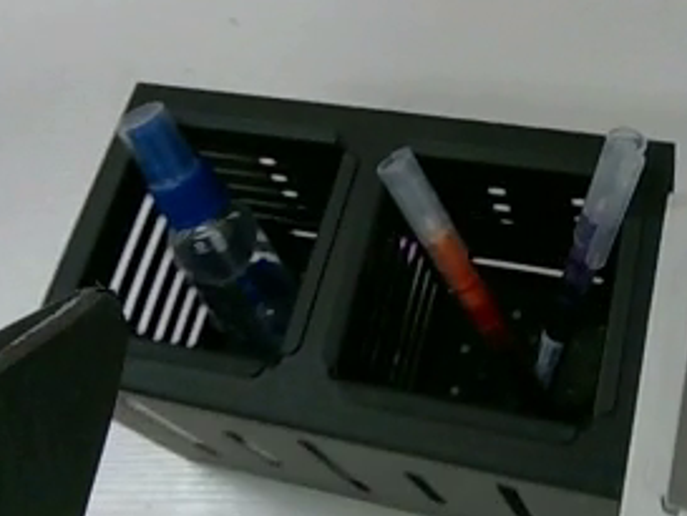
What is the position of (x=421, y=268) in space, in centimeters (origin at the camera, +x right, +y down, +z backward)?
(2.8, 0.3, -35.7)

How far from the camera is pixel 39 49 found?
0.551 meters

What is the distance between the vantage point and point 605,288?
0.302 metres

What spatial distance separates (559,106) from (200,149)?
0.180 metres

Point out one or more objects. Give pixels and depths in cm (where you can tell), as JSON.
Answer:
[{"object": "clear pen", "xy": [595, 217]}, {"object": "blue-capped bottle", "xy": [210, 235], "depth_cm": 34.3}, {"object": "red pen", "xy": [444, 263], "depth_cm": 31.4}]

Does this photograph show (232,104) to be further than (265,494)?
No

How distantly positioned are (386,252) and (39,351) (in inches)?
7.96

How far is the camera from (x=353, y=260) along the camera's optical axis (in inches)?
11.87

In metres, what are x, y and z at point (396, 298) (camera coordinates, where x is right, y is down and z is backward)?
(0.018, 0.013, -0.334)

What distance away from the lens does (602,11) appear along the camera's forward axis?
0.462 m

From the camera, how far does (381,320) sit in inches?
12.71

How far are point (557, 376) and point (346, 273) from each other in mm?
79

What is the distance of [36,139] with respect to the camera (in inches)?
20.65

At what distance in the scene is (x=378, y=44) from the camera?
0.491 metres

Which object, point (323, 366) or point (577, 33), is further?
point (577, 33)

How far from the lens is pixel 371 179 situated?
12.20 inches

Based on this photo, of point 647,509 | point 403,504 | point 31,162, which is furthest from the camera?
point 31,162

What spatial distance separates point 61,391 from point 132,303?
222 millimetres
